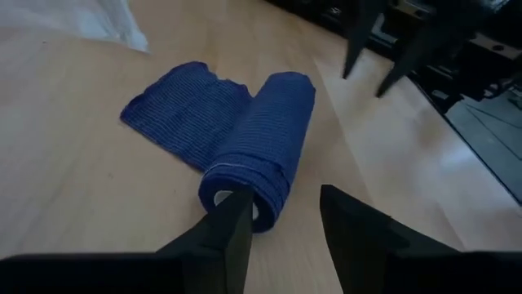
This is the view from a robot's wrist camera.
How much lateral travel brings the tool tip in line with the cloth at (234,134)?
left by 2.4 centimeters
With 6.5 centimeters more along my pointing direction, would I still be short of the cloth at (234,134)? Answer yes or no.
no
